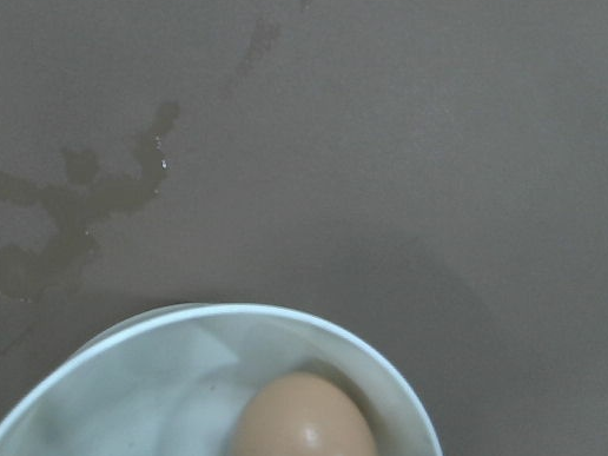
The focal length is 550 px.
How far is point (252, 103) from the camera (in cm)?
16.5
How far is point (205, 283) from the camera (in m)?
0.166
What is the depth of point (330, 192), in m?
0.174
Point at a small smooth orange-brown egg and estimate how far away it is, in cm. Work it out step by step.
Pixel: (303, 438)
Edge pixels: (236, 431), (370, 431)
Apparent span = 370 − 236 = 134 px
Real span ≈ 3.7 cm
Distance = focal length × real span ÷ apparent span = 550 × 3.7 ÷ 134 = 15.2 cm
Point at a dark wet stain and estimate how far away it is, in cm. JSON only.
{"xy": [93, 193], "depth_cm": 15.5}
